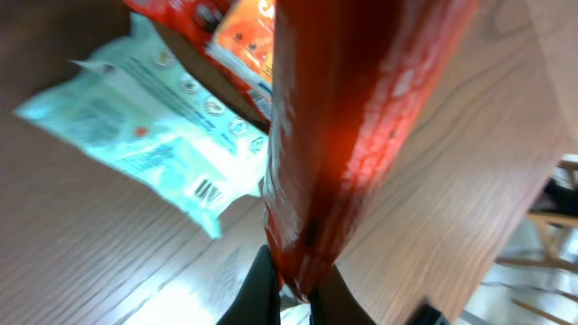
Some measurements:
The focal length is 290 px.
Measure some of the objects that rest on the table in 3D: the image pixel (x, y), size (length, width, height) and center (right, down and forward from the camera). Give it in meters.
- light green snack wrapper: [133, 108]; [0.123, 0.076, 0.036]; [-0.071, -0.014, 0.174] m

